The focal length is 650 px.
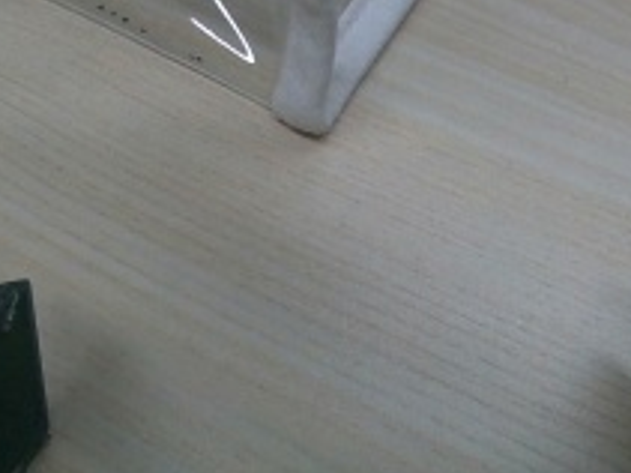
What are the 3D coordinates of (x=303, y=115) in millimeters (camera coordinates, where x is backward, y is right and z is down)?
(-118, -2, -22)

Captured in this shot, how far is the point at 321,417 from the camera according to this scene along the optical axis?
0.096 meters

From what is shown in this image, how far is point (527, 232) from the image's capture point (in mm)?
112

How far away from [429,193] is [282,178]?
0.085ft

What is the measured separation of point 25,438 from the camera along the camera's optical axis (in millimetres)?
75

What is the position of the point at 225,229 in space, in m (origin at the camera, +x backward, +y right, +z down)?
(-0.111, -0.015, -0.001)

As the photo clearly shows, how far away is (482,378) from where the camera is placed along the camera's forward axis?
100 millimetres

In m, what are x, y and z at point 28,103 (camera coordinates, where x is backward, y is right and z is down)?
(-0.123, -0.055, -0.025)

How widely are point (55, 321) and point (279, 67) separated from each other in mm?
60

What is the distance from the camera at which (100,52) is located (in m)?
0.129

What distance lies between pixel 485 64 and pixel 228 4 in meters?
0.054

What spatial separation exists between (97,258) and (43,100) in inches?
1.45

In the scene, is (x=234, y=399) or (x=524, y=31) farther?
(x=524, y=31)

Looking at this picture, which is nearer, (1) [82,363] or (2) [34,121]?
(1) [82,363]

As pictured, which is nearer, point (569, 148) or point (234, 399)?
point (234, 399)

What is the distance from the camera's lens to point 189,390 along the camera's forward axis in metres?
0.098

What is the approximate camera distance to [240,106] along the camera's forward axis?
0.124 m

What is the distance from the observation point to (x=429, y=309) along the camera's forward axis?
0.105 metres

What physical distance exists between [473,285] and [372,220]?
20mm

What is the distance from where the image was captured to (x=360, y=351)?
0.101 metres

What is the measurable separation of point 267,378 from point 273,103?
0.052m
